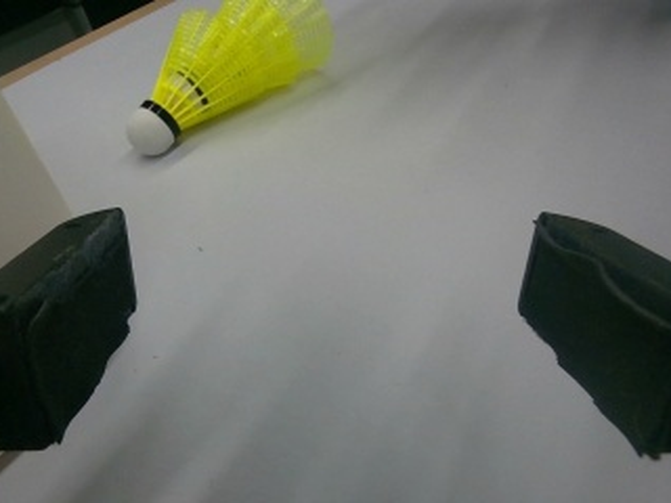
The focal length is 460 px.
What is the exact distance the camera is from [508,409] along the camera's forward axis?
0.14 m

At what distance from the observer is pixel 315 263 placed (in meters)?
0.19

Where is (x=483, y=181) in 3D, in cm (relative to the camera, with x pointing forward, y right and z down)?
(21.6, 6.7, -3.2)

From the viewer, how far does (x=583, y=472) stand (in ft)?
0.42

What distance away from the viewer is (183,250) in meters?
0.20

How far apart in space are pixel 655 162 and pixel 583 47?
12.3 cm

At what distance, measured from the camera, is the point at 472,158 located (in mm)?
228

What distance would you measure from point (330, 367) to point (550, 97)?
0.20 meters

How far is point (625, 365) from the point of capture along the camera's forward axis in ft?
0.24

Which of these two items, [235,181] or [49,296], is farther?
[235,181]

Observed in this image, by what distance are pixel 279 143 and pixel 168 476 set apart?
0.18m

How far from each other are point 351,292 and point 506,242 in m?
0.07

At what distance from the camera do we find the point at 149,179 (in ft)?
0.80

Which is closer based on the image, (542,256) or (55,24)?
(542,256)

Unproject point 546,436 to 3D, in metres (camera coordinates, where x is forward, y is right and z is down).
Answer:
(0.134, 0.059, 0.053)

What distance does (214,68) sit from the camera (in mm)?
257

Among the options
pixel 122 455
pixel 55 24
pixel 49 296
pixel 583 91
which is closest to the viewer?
pixel 49 296
